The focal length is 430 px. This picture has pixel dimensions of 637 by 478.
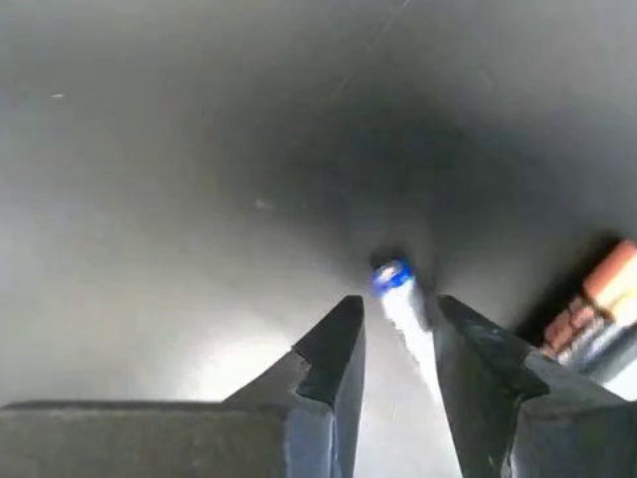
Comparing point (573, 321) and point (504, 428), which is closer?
point (504, 428)

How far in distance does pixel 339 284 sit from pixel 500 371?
0.193 feet

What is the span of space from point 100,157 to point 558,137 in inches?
4.34

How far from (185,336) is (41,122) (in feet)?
0.227

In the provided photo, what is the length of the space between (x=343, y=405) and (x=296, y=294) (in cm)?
5.9

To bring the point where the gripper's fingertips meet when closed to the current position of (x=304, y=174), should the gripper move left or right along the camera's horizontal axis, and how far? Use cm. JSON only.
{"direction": "left", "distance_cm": 2.2}

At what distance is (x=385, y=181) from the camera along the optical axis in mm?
104

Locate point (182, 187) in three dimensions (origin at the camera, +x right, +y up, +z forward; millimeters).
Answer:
(-34, 13, 112)

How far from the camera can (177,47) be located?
97mm

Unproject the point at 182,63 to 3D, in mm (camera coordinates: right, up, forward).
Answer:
(-30, 39, 98)

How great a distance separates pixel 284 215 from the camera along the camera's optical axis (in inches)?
4.40

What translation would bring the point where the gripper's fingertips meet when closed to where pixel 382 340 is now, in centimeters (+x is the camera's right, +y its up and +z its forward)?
(0.0, -1.1, 1.8)

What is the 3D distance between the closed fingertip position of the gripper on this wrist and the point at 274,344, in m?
0.042

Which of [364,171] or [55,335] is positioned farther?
[55,335]

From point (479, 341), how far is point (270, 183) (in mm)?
62

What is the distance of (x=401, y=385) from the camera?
13.3 cm

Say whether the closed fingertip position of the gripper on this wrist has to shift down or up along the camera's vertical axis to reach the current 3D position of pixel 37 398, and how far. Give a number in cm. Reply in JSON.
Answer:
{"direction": "down", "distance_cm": 3.8}

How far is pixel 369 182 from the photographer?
0.342 ft

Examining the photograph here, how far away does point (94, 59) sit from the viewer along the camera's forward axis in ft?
0.331

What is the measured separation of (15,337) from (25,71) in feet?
0.288

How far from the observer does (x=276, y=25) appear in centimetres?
9.2

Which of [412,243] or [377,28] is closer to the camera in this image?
[377,28]

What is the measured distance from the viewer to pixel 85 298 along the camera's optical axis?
134 millimetres

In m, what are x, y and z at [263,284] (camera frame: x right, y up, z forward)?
(-0.015, -0.013, 0.122)

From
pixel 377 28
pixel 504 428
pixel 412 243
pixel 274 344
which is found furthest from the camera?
pixel 274 344

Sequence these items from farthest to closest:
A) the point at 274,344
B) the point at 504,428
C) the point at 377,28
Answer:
the point at 274,344 > the point at 377,28 > the point at 504,428

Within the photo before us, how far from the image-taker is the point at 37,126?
11.1cm
